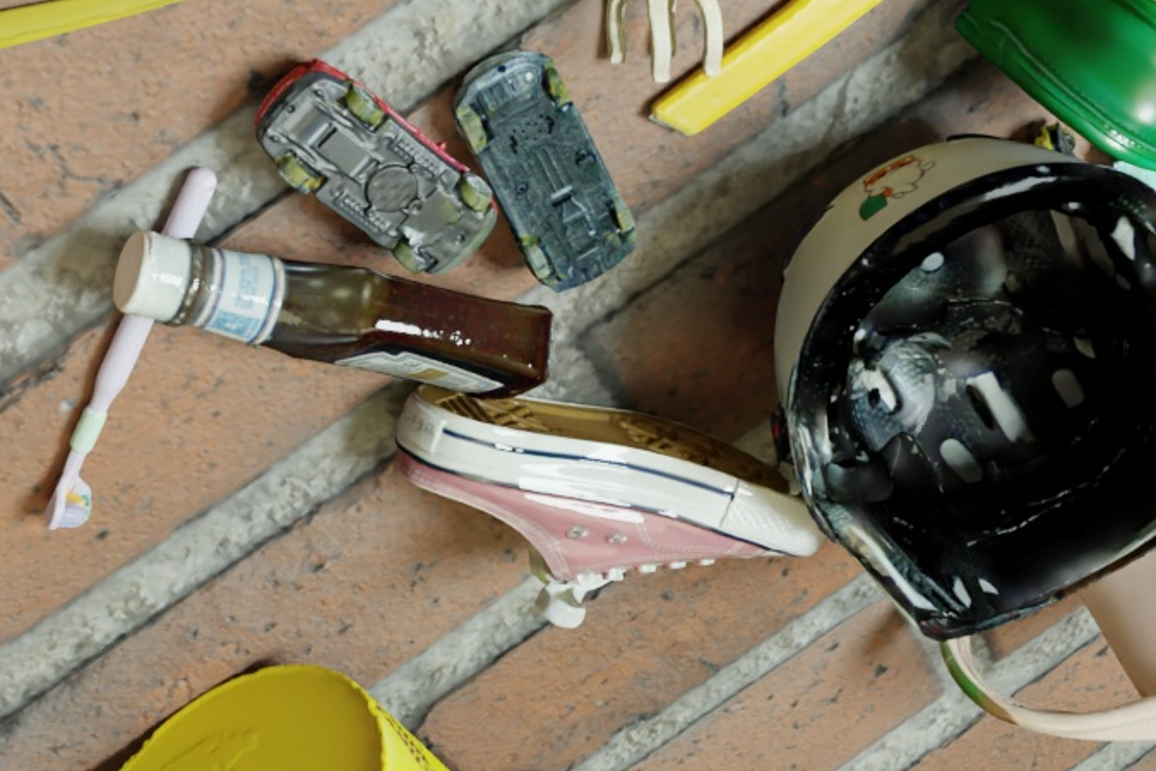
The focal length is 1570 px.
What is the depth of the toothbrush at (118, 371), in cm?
70.4
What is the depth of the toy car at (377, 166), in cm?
68.7
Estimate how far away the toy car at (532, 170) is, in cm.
72.6
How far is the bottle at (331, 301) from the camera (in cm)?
69.9
